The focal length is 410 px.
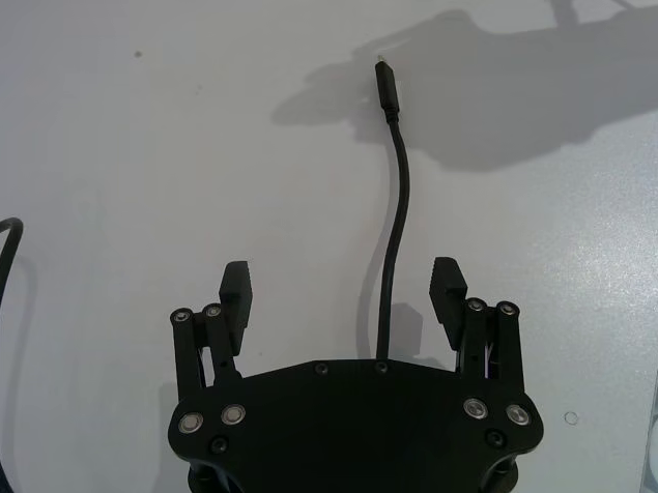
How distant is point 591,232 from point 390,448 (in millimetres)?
150

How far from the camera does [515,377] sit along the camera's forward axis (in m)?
0.120

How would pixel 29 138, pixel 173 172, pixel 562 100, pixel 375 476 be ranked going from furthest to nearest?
pixel 29 138 > pixel 173 172 > pixel 562 100 > pixel 375 476

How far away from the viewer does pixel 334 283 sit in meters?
0.199

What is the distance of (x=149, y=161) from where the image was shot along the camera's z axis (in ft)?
0.820

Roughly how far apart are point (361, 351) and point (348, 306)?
0.022 meters

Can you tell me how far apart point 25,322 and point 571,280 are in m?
0.280

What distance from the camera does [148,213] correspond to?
0.772ft

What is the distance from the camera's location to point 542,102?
214mm

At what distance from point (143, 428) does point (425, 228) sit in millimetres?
165

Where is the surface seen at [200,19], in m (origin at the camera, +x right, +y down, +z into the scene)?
(-0.092, -0.162, 0.290)

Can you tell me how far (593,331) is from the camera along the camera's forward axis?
0.169 meters

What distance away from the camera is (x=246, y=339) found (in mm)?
197

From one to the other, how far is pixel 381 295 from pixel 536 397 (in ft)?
0.248

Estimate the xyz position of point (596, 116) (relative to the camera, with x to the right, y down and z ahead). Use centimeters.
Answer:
(13.5, -6.6, 20.5)

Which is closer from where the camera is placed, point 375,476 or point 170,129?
point 375,476

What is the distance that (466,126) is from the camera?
0.217 metres

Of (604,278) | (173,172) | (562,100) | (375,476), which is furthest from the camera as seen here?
(173,172)

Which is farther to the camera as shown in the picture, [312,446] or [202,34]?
[202,34]

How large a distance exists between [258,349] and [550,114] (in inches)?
7.48

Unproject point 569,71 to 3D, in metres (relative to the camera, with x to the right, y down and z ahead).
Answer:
(0.129, -0.094, 0.218)

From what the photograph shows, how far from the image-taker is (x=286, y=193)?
223mm

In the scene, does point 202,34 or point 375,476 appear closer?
point 375,476
